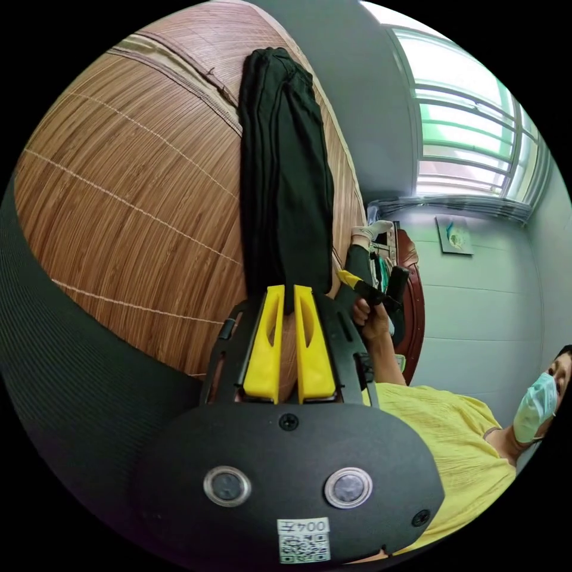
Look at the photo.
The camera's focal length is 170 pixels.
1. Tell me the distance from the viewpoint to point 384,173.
Approx. 158.7 cm.
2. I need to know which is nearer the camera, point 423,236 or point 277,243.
Point 277,243.
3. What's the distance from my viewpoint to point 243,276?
Approx. 22.4 cm.
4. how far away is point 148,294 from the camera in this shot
Approx. 12.4 cm.
